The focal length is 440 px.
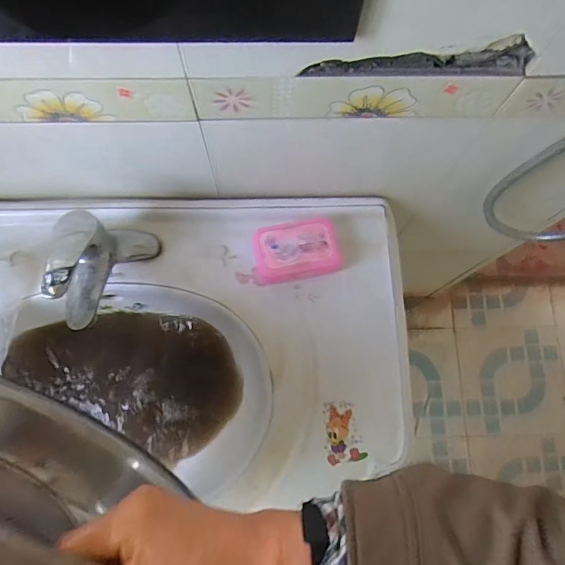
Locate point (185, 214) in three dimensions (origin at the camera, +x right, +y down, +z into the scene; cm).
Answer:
(-13.3, -9.3, 60.9)

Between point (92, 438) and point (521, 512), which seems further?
point (92, 438)

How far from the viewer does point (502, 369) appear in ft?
4.242

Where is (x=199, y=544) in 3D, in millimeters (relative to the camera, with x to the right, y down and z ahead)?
(-50, 158, 268)

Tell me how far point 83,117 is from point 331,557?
43.2cm

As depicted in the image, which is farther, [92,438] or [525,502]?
[92,438]

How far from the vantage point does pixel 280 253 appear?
0.570 metres

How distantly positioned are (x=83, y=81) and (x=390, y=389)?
48.0cm

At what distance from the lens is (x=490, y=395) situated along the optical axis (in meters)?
1.273

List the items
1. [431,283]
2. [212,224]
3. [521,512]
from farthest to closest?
[431,283]
[212,224]
[521,512]

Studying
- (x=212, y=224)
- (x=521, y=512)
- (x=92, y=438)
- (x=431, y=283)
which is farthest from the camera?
(x=431, y=283)

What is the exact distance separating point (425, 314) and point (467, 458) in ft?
1.333

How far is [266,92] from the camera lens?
1.362ft

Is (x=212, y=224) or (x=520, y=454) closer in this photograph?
(x=212, y=224)

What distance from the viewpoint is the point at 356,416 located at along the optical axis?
1.847 ft

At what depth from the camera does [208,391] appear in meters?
0.638

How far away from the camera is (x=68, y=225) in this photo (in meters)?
0.494

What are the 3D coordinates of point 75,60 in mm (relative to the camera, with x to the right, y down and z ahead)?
(-179, -192, 385)

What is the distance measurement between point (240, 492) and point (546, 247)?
1.212m

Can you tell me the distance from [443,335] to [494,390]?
0.687 feet

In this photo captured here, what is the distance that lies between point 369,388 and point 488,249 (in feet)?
1.804

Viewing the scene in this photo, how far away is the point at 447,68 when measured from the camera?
0.403 metres

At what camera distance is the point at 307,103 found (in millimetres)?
433
